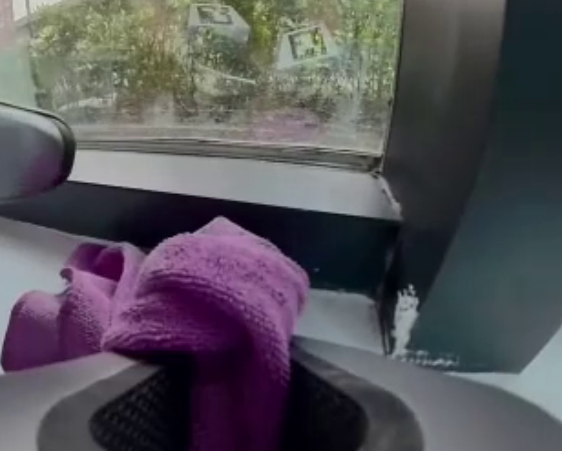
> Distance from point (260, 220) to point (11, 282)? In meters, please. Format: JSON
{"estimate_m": 0.174}
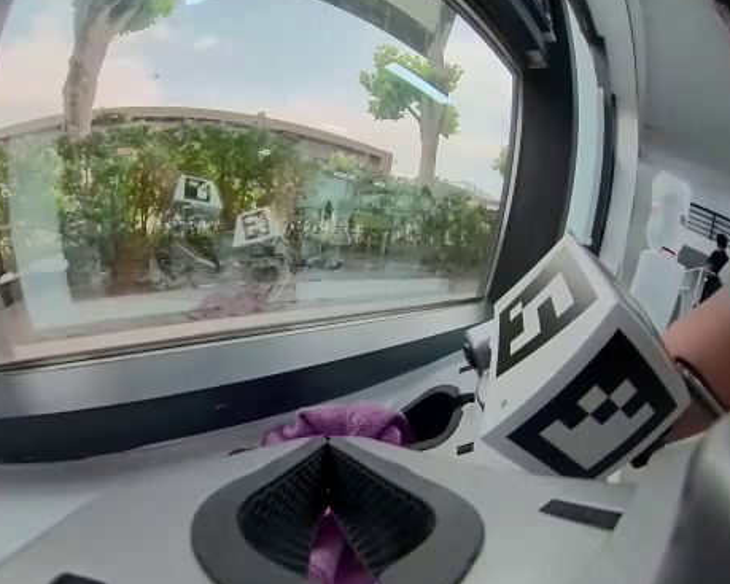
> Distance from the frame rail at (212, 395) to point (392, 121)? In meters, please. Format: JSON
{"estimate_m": 0.379}
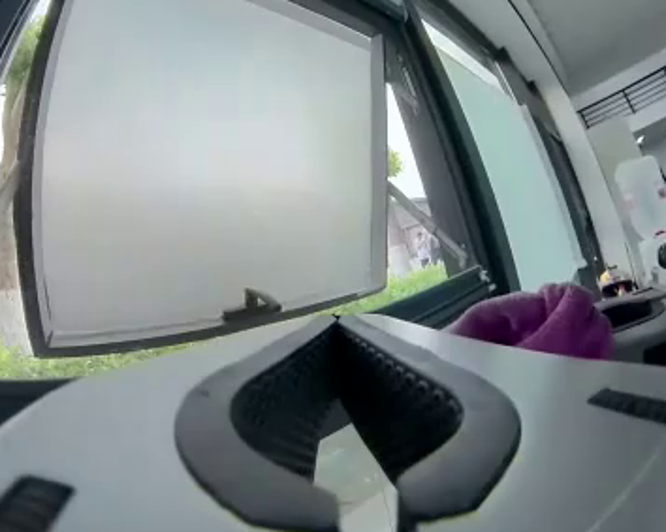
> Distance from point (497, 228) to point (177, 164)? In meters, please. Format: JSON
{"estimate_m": 0.675}
